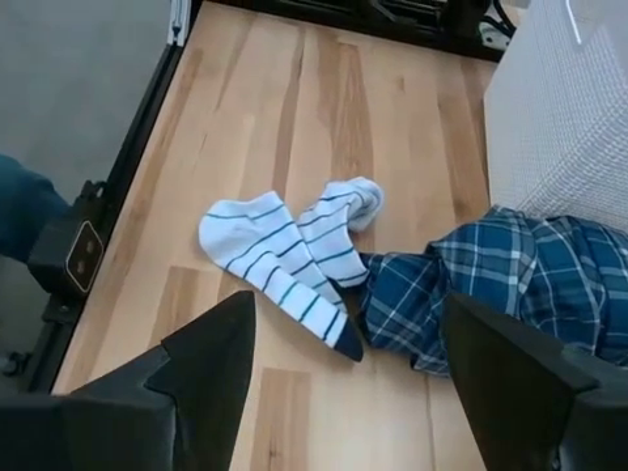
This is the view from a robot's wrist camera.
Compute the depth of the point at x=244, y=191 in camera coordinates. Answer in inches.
Roughly 16.2 inches
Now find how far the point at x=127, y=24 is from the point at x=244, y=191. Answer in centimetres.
Roughly 185.4 centimetres
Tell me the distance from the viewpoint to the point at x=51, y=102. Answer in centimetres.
Roughly 152.5 centimetres
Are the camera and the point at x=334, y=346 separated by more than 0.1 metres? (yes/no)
Yes
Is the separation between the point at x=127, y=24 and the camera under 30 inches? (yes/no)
No
